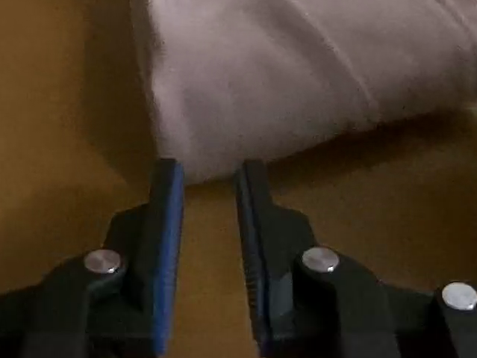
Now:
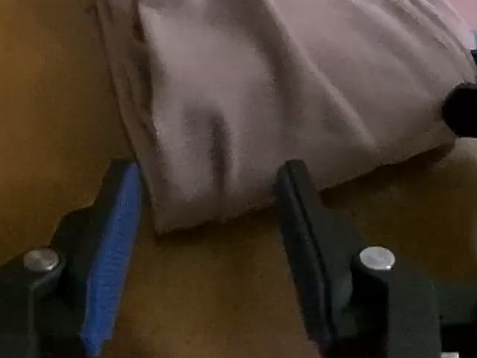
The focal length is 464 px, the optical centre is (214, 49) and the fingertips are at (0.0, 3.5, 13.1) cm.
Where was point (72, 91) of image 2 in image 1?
[123, 81]
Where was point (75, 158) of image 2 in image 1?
[128, 146]
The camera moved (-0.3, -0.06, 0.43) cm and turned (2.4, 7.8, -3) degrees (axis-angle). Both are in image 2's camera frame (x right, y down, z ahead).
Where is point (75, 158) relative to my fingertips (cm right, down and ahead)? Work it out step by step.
In image 1: (128, 146)
Lens distortion: too large to triangulate
Depth ≈ 16.9 cm
Right of the camera ≈ -5.3 cm
Down from the camera ≈ 4.2 cm
From the fingertips = (right, down, depth) - fingertips = (-5.3, 4.2, 16.9) - (0.0, 3.5, 13.1) = (-5.3, 0.7, 3.8) cm
Between the fingers? no
